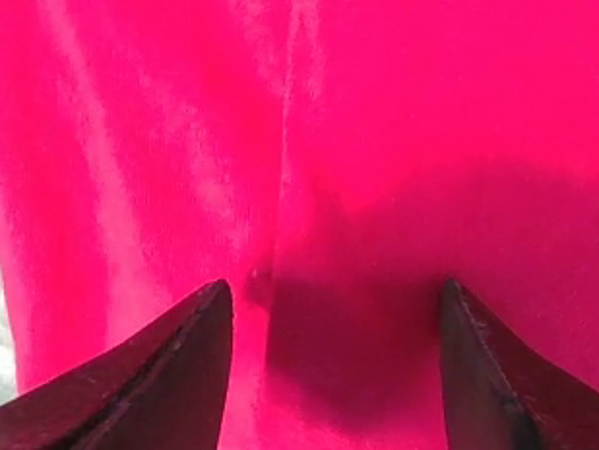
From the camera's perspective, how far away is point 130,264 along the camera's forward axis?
0.561ft

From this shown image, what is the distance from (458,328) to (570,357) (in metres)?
0.039

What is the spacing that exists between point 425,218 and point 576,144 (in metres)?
0.031

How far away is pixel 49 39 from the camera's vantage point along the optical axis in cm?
15.5

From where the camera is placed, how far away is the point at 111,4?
0.146m

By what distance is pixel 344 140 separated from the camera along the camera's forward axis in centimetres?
14.3

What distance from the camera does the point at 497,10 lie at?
0.416ft

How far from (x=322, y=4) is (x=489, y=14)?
2.9 cm

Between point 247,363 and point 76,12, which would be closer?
point 76,12

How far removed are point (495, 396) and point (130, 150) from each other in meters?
0.096

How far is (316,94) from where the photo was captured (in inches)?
5.56

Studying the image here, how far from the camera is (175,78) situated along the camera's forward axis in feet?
0.488

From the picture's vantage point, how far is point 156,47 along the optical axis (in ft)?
0.482

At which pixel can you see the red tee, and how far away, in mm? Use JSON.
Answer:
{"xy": [598, 39], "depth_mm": 123}

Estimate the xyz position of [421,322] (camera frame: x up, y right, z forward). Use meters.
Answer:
(-0.020, 0.025, 0.156)

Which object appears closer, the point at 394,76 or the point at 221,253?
the point at 394,76

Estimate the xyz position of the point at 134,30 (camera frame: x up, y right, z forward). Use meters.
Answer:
(0.037, -0.031, 0.146)

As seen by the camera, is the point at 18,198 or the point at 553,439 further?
the point at 18,198
